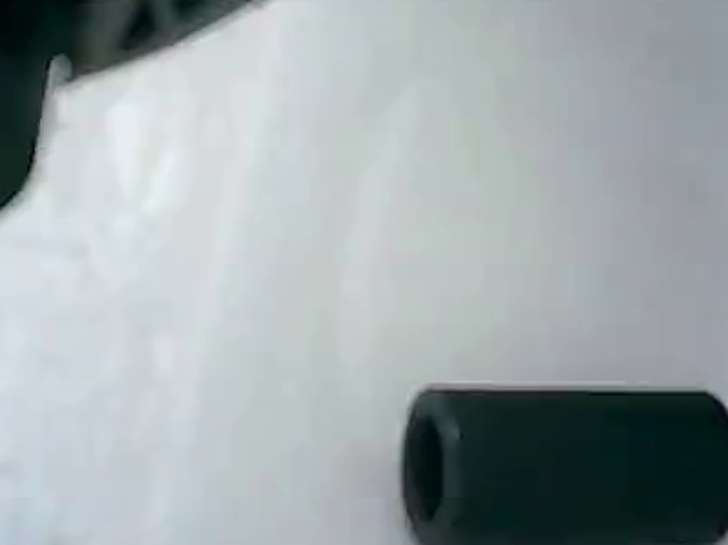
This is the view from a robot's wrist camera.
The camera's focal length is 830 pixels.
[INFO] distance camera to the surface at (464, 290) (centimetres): 11.6
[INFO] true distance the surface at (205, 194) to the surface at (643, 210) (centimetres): 6.5
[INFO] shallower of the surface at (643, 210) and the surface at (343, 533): surface at (343, 533)
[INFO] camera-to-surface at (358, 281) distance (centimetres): 11.2
